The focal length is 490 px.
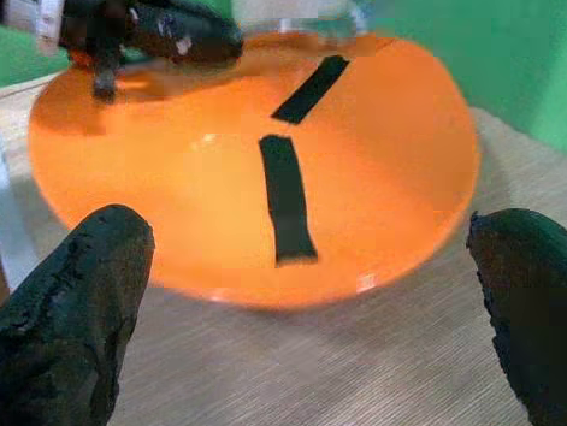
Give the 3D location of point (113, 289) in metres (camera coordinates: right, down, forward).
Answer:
(-0.028, 0.012, 0.080)

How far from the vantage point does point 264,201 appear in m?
0.229

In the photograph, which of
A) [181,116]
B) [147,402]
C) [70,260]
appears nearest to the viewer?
[70,260]

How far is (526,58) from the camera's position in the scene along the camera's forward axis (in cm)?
31.6

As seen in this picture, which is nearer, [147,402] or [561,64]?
[147,402]

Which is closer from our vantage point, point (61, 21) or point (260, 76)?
point (61, 21)

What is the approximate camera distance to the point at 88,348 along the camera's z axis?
0.226 ft

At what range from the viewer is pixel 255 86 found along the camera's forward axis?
0.293 m

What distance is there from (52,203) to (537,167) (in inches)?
11.14

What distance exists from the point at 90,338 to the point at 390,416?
0.163 metres

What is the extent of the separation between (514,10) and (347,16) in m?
0.139

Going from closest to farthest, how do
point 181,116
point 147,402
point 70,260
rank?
point 70,260 < point 147,402 < point 181,116

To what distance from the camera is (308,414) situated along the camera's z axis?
204 millimetres

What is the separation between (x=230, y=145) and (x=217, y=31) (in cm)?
7.0

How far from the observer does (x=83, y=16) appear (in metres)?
0.237

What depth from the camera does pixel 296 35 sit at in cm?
31.2

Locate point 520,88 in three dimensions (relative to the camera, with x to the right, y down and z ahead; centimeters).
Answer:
(16.2, -8.5, 32.9)

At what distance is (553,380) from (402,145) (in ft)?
0.584

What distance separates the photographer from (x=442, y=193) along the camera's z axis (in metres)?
0.206

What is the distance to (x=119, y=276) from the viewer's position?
0.275 ft

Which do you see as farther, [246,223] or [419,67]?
[419,67]

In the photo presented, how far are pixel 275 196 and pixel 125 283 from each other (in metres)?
0.149

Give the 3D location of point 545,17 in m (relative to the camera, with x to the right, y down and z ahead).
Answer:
(0.162, -0.121, 0.295)
